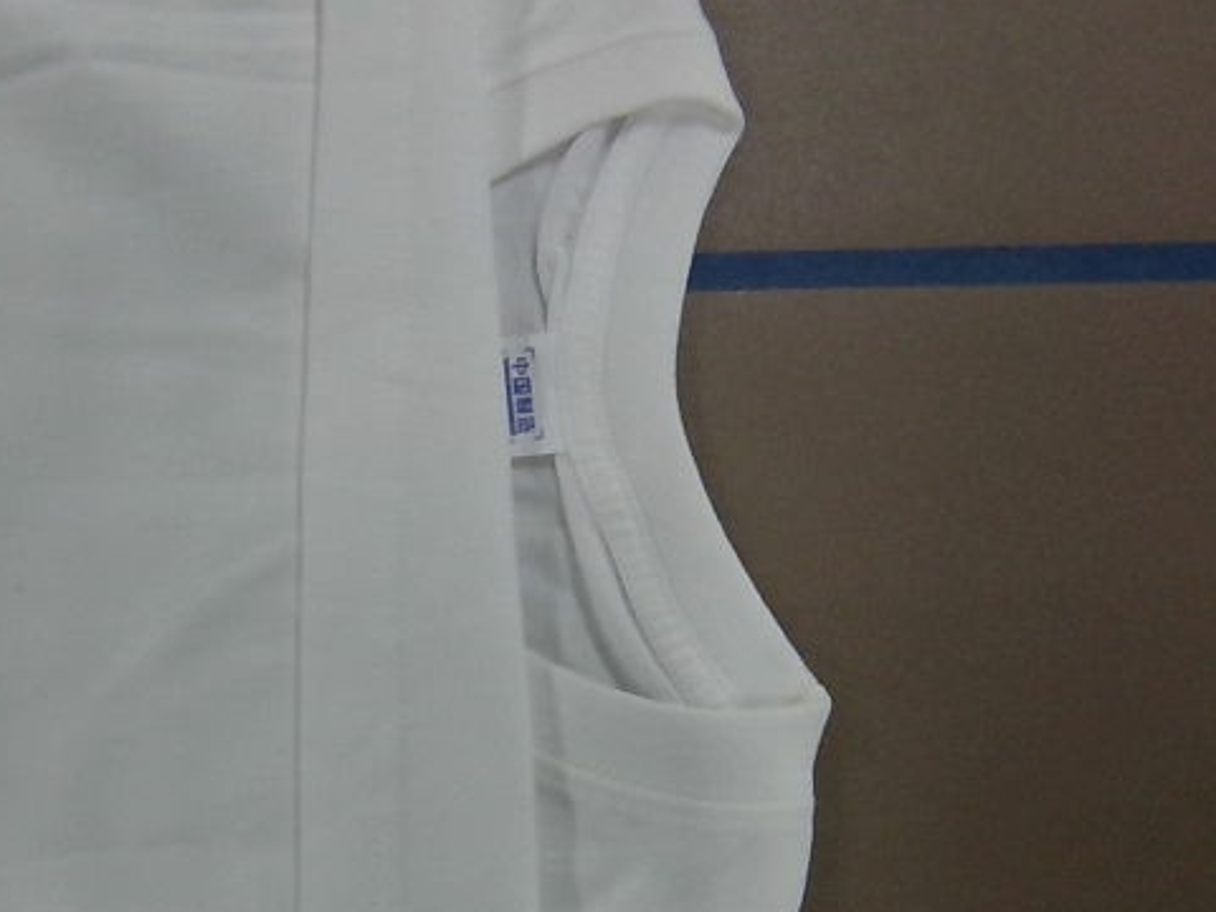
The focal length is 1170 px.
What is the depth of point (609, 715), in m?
0.260
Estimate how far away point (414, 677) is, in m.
0.260
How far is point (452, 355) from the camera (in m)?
0.272
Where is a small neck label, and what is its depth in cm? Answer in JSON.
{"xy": [530, 393], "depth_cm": 27.6}
